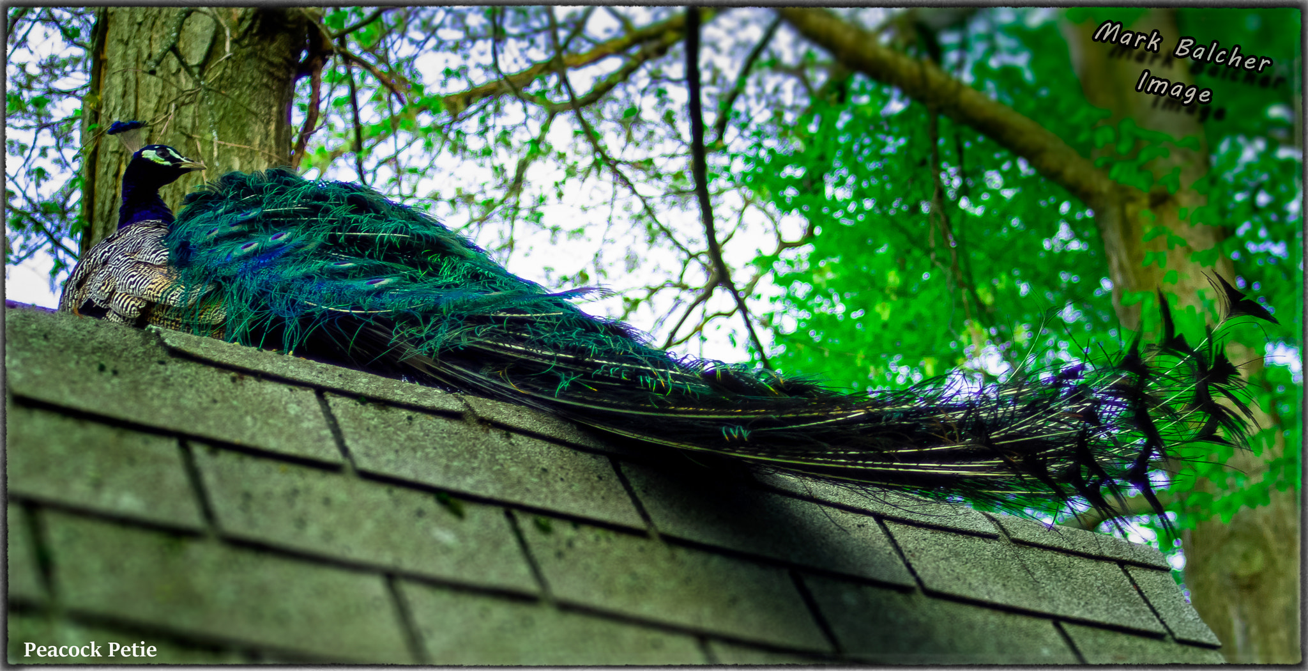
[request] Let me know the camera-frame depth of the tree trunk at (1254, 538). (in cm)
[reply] The depth is 301.0 cm.
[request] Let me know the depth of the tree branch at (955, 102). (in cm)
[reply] The depth is 308.7 cm.
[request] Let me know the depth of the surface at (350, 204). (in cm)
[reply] The depth is 171.0 cm.
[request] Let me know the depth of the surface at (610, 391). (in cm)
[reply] The depth is 134.6 cm.
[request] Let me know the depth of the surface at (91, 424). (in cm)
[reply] The depth is 106.9 cm.
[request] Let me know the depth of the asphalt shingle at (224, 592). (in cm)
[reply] The depth is 98.5 cm.
